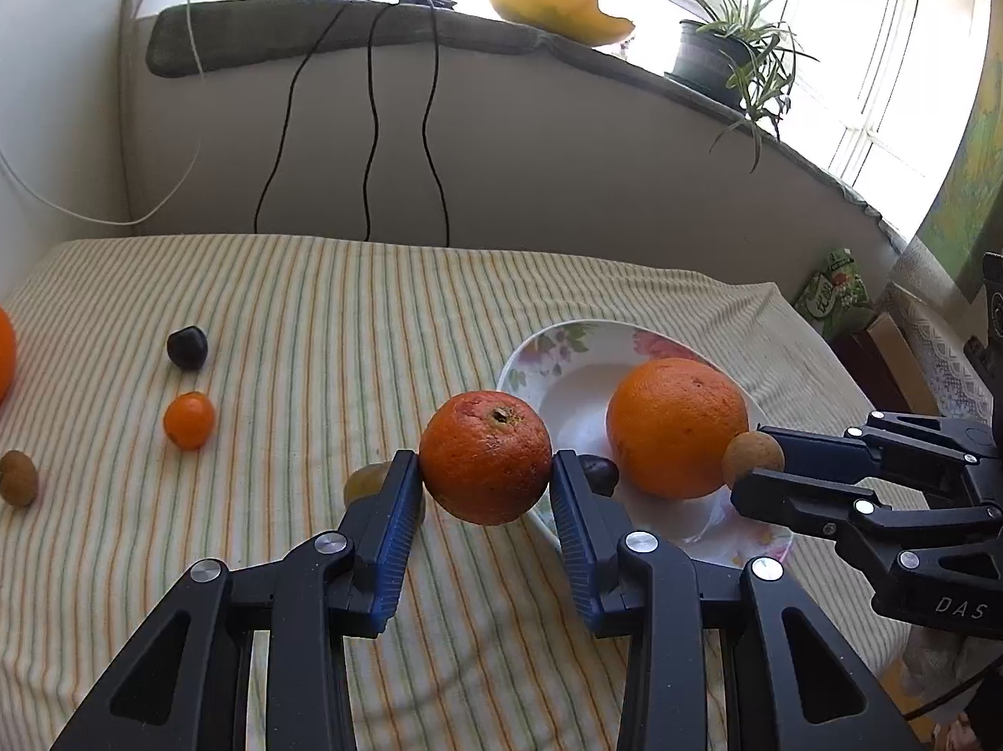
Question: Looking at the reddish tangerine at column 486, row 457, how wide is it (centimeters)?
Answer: 3.4 centimeters

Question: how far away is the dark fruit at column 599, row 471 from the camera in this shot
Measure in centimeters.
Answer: 17.9 centimeters

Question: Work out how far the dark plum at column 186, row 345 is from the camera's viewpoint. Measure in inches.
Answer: 7.3 inches

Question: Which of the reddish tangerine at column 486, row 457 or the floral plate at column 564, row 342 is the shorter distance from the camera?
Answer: The reddish tangerine

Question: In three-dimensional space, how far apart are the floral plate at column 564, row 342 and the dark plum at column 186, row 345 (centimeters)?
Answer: 20.9 centimeters

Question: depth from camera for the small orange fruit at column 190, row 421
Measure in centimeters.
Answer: 15.8 centimeters

